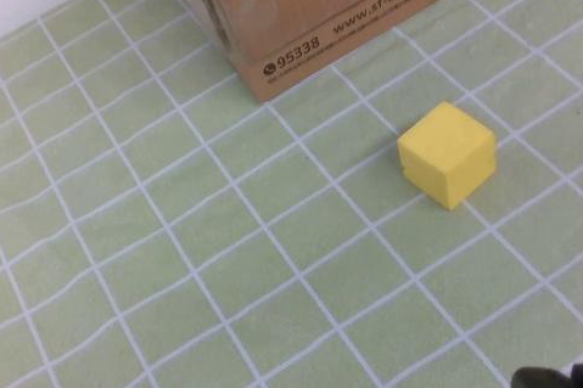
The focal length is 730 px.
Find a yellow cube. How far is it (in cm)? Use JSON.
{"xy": [447, 153], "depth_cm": 38.1}
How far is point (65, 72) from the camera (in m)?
0.546
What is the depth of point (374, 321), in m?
0.381
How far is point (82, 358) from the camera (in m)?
0.411
